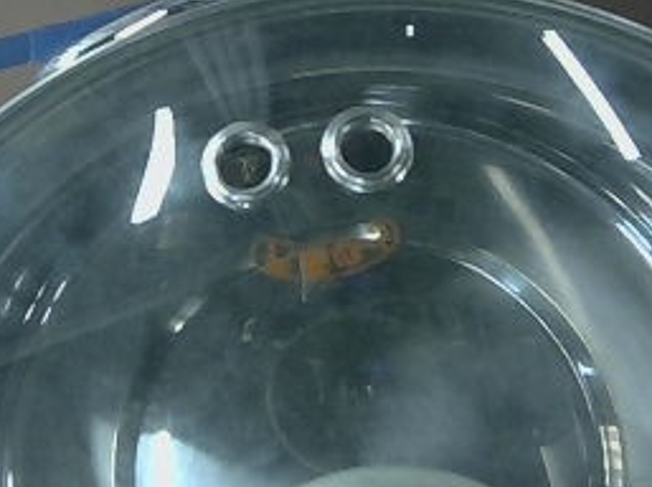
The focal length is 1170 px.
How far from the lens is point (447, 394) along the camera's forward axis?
296mm

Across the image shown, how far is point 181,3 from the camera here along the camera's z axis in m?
0.226

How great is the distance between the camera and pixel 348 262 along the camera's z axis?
0.285 metres

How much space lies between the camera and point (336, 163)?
0.264 metres

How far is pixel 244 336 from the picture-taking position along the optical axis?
0.288 metres

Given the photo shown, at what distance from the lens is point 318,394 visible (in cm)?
29.4

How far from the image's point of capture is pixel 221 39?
0.229 metres

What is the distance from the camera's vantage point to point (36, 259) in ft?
0.828

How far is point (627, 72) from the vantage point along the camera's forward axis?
223 mm
